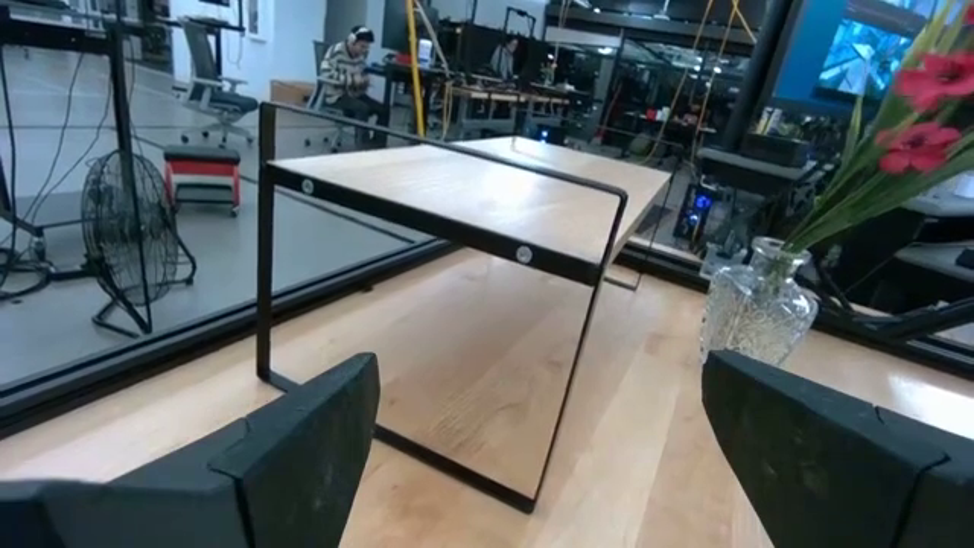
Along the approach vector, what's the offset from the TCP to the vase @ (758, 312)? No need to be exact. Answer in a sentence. In the gripper's forward direction, the gap from the tips to the vase @ (758, 312) measures 0.27 m.
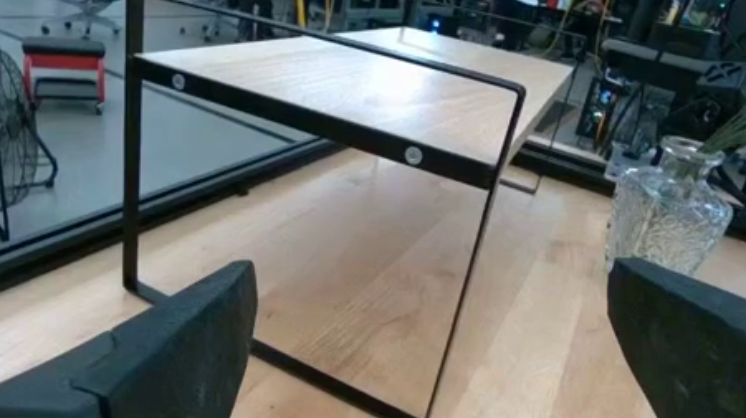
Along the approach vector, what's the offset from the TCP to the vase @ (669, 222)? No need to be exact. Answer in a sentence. In the gripper's forward direction, the gap from the tips to the vase @ (669, 222) measures 0.26 m.
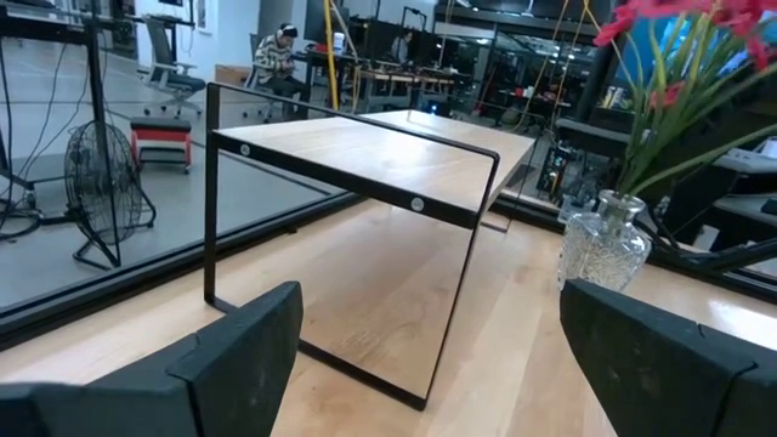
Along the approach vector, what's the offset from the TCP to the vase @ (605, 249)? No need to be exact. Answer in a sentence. In the gripper's forward direction, the gap from the tips to the vase @ (605, 249) measures 0.27 m.
